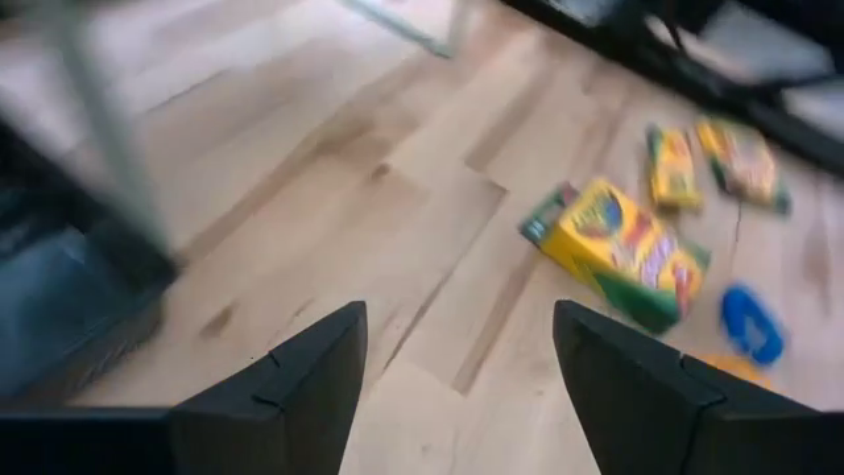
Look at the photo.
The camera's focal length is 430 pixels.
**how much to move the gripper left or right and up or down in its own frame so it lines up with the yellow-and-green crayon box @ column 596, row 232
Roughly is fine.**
Right: 102 mm / down: 35 mm

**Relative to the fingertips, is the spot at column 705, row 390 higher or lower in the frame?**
Lower

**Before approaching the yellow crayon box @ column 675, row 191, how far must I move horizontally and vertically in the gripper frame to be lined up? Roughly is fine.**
Right: 192 mm / down: 24 mm

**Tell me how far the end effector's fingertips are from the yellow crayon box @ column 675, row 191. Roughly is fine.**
309 mm

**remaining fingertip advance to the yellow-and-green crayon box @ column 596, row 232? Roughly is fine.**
171 mm

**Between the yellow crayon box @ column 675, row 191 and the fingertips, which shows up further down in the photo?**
The fingertips

